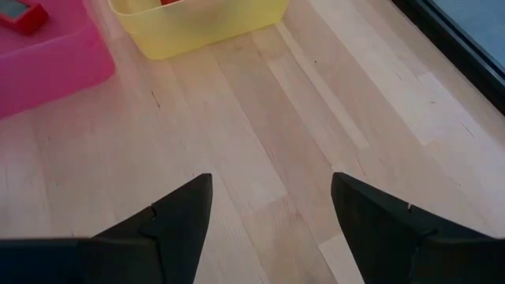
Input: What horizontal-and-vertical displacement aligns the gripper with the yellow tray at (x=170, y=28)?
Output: Left 8.8 cm, up 7.0 cm
